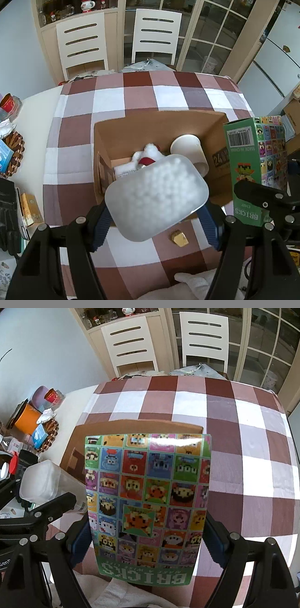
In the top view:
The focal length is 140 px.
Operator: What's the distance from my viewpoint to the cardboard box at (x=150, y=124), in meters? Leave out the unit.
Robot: 0.248
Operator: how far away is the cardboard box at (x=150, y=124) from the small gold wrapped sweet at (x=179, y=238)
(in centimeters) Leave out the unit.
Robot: 25.3
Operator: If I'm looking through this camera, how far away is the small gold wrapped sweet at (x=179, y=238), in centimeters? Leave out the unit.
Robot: 27.3
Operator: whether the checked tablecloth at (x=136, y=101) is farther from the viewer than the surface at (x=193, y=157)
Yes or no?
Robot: yes
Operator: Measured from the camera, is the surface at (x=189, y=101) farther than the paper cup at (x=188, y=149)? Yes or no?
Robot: yes
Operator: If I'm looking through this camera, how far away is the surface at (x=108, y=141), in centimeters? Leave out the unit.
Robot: 26.8
